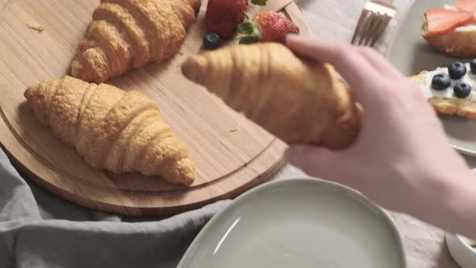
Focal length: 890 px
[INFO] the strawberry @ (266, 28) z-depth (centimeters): 84
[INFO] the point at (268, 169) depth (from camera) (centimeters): 78
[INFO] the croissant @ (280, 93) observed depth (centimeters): 56
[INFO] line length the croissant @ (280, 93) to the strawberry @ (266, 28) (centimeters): 29
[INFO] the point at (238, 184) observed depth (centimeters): 77
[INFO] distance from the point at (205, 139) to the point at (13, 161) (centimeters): 17
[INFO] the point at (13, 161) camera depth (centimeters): 76
